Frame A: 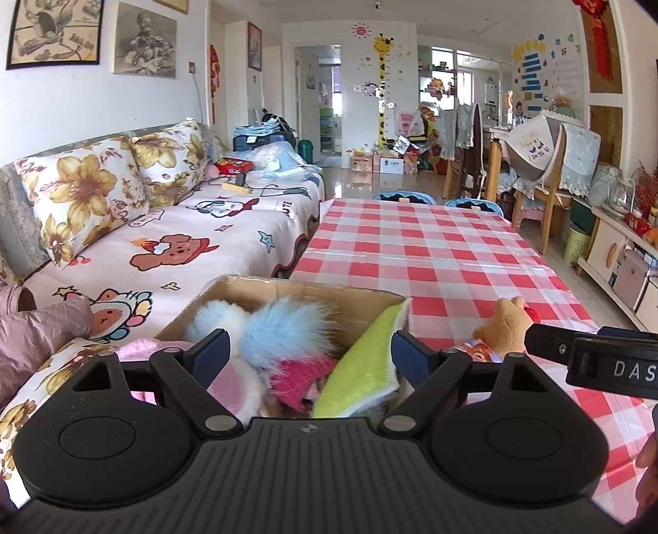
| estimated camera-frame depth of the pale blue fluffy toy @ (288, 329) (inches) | 10.2 |
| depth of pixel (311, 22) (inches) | 132.1 |
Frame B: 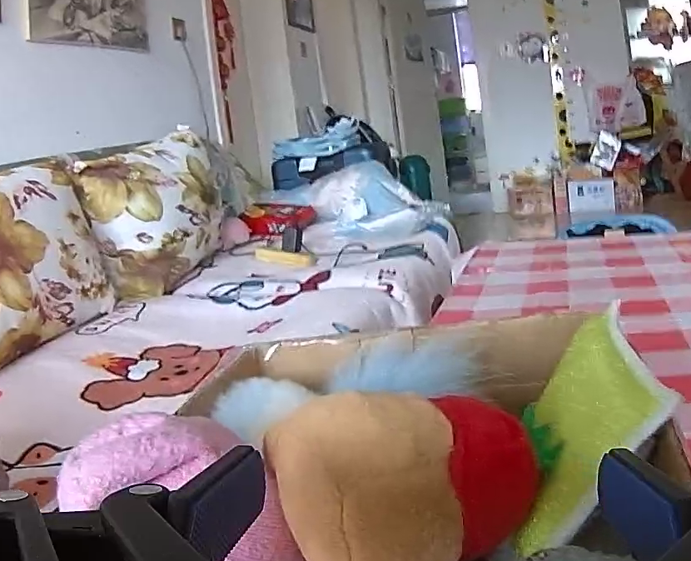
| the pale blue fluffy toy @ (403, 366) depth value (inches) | 10.8 |
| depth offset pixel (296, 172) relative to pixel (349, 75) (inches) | -76.5 |
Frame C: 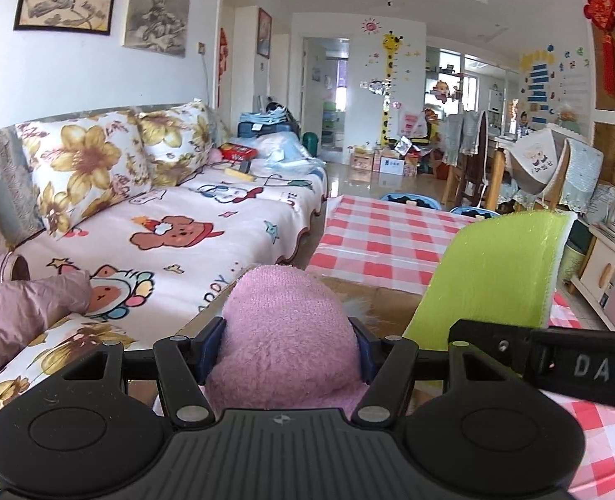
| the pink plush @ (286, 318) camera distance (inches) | 4.8 |
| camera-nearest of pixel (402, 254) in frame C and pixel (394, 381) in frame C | pixel (394, 381) in frame C |
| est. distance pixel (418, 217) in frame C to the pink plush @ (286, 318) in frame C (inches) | 33.2 |
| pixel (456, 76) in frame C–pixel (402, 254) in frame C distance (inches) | 193.5 |
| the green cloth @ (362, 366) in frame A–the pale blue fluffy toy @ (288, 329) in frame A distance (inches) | 3.1 |
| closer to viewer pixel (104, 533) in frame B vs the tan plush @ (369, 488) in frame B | pixel (104, 533) in frame B |
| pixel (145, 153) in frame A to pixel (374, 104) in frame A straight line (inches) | 138.9 |
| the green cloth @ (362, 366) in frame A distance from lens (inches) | 8.1 |
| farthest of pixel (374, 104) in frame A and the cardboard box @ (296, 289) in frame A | pixel (374, 104) in frame A |
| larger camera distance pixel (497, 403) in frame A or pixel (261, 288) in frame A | pixel (261, 288) in frame A |
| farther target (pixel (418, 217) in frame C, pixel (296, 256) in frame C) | pixel (296, 256) in frame C |
